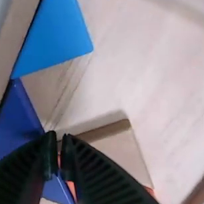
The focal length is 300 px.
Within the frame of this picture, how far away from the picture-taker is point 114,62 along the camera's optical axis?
125mm

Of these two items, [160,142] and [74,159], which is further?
[160,142]

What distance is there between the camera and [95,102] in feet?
0.431

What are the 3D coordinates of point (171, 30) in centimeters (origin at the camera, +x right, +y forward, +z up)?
(2.7, 12.0, 2.8)

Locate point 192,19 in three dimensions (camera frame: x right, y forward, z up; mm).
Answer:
(34, 118, 31)

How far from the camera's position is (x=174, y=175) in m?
0.150

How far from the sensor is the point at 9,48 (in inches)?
4.41

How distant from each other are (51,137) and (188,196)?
7.6cm

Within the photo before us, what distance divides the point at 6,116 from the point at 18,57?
0.086ft

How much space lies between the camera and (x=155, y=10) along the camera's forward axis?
0.116 metres

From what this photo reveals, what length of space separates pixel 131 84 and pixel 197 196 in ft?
0.216

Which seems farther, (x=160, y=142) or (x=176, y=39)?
(x=160, y=142)

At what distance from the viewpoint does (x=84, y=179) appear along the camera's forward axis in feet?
0.326

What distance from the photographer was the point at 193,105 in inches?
5.38

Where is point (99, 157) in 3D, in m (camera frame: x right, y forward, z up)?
(-0.001, 0.111, -0.020)

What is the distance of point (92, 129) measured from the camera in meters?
0.136

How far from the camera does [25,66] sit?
11.4 centimetres

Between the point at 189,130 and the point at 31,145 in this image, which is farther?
the point at 189,130

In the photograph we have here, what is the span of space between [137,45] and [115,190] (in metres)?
0.059

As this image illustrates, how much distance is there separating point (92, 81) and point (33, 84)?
0.025 m

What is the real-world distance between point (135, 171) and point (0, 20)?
0.292 feet
